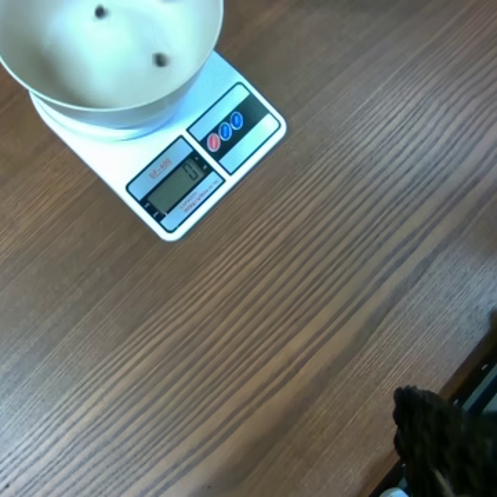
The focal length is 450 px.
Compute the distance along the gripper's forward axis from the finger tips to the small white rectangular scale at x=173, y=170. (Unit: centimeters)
29.7 centimeters.
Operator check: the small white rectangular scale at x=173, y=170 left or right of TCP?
Left.
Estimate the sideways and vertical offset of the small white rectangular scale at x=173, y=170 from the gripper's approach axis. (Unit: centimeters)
2.1 centimeters left, then 3.4 centimeters down.
